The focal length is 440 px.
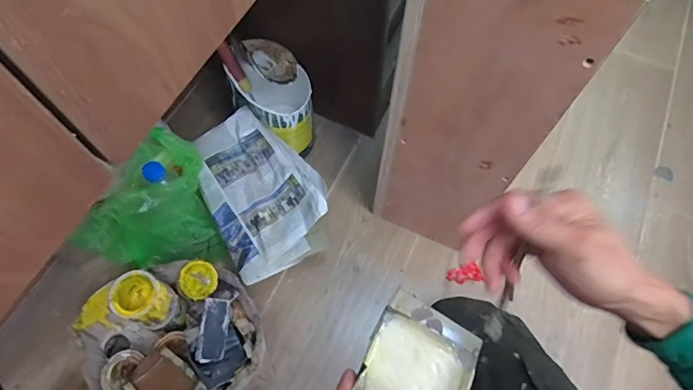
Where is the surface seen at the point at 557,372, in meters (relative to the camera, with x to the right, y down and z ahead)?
(0.279, 0.234, 0.586)

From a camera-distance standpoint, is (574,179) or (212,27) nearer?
(212,27)

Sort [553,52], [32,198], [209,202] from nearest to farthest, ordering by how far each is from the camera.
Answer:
[32,198], [553,52], [209,202]

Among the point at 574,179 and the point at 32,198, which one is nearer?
the point at 32,198

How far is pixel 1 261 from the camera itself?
0.226m

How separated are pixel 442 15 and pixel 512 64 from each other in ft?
0.278

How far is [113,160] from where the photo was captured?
0.888 feet

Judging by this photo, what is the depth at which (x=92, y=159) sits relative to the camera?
253 mm

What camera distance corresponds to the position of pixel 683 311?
0.308 m

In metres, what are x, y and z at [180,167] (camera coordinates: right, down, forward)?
(-0.272, -0.046, 0.727)

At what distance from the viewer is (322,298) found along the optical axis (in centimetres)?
79.7

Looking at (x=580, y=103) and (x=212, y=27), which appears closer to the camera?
(x=212, y=27)

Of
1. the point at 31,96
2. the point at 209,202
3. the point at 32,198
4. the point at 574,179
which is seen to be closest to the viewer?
the point at 31,96

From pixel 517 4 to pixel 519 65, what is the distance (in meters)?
0.068

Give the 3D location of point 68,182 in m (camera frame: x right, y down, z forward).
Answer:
(-0.154, -0.007, 0.246)

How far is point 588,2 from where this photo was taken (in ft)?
1.133

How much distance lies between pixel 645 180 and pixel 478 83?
2.054 ft

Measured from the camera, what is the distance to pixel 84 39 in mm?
218

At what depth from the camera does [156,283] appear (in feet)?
2.157

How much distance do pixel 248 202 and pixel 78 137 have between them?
0.507 m

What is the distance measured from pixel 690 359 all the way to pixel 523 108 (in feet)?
0.875

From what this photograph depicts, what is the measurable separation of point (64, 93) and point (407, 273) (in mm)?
700

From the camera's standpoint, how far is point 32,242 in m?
0.239
